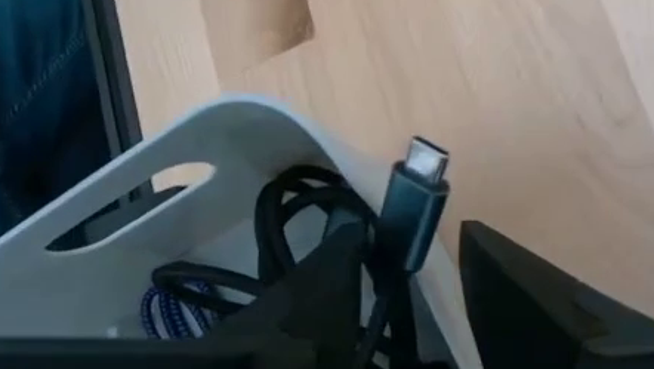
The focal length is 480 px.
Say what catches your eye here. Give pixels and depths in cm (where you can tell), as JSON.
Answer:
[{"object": "white bin", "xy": [227, 143], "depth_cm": 11.5}, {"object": "black USB-C cable", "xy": [413, 209]}]

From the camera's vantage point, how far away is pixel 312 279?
0.251 feet

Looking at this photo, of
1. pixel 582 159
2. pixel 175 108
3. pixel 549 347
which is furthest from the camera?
pixel 175 108

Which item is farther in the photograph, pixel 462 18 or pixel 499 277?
pixel 462 18

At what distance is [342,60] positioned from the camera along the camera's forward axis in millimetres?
173

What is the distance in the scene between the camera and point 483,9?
0.151 meters

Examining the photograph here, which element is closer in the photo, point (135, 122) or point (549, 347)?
point (549, 347)

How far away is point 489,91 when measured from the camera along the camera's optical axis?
0.493 ft

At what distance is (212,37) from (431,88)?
3.80 inches

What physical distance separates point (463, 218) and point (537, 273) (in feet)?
0.257

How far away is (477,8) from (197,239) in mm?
123

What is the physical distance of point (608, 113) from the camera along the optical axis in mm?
135

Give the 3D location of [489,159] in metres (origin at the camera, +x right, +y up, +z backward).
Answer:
(0.052, 0.008, -0.150)

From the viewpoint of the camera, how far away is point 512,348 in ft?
0.249

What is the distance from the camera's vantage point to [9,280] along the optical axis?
5.44 inches

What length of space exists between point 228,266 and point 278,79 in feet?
0.237

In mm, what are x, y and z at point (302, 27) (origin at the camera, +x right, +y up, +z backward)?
(-9, 60, -181)

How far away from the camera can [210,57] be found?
7.86 inches
